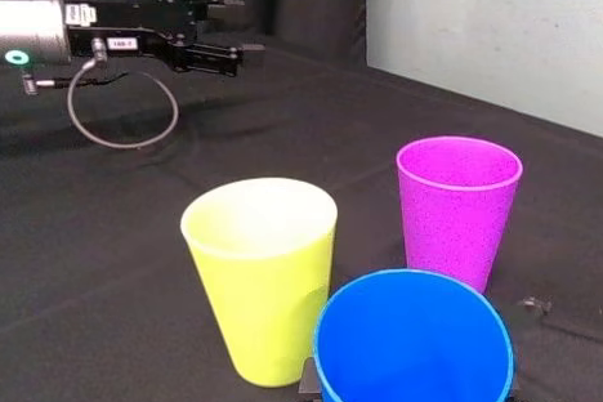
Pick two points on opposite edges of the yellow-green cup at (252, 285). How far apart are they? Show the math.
True span ≈ 5.3 cm
Edge pixels: (210, 302), (331, 255)
Span in pixels = √((331 − 210)² + (302 − 255)²) = 130 px
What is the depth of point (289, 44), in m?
0.821
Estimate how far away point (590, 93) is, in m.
0.760
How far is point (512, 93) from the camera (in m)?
0.865
